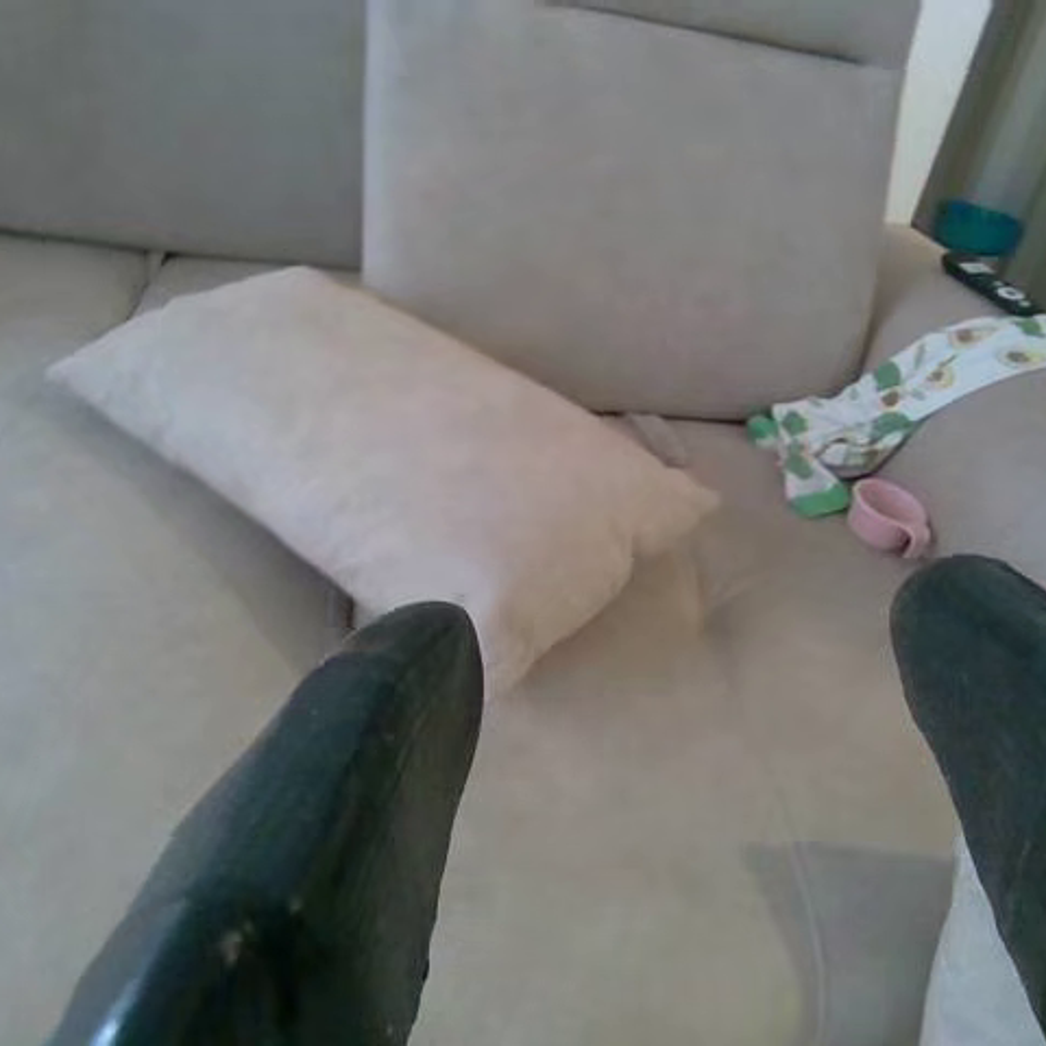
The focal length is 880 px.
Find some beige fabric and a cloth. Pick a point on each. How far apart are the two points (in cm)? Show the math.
Beige fabric: at (630, 205), depth ≈ 93.2 cm
Cloth: at (829, 441), depth ≈ 98.9 cm
Offset in the image plane ≈ 33.3 cm
Depth offset = 98.9 - 93.2 = 5.7 cm
Straight-line distance = √(offset in the image plane² + depth offset²) = √(33.3² + 5.7²) = 33.8 cm
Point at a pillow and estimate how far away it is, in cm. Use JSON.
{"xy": [412, 467], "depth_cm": 64.7}
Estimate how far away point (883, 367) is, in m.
1.002
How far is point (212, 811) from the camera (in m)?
0.063
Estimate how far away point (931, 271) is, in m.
1.099
